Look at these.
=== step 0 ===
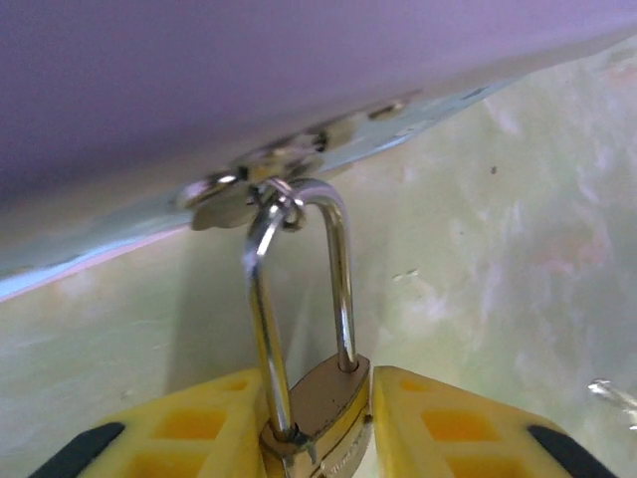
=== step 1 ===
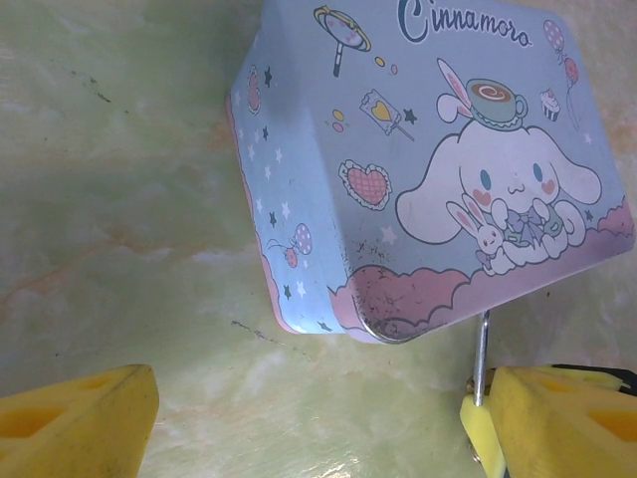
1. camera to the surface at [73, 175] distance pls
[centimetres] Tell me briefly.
Maybe 15.3 centimeters.
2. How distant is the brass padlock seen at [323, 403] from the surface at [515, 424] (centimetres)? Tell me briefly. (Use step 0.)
About 3.5 centimeters apart.
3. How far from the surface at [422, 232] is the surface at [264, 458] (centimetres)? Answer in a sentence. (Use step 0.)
The distance is about 8.5 centimeters.
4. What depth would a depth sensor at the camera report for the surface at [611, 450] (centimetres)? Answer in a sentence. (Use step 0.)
I'd say 16.4 centimeters.
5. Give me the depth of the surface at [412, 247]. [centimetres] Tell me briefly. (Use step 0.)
12.7 centimeters, roughly.
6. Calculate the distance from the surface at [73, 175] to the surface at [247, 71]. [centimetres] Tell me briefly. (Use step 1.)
Roughly 8.0 centimeters.
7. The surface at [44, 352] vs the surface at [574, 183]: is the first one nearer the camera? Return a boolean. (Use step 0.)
True
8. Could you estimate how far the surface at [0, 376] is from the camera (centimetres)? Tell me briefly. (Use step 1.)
Somewhere near 13.1 centimeters.
